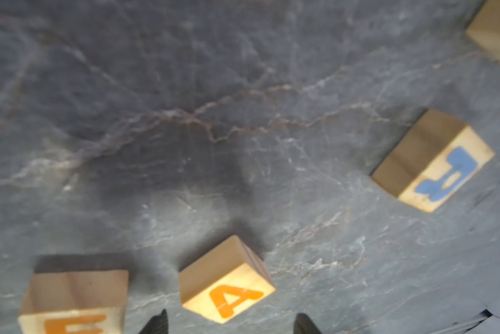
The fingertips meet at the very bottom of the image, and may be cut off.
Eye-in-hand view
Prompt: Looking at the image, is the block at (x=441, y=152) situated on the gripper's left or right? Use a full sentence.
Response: To center on the block at (x=441, y=152), the arm must translate right.

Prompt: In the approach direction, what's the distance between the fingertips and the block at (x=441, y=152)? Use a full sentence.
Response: The fingertips would draw even with the block at (x=441, y=152) after a forward move of 1.3cm.

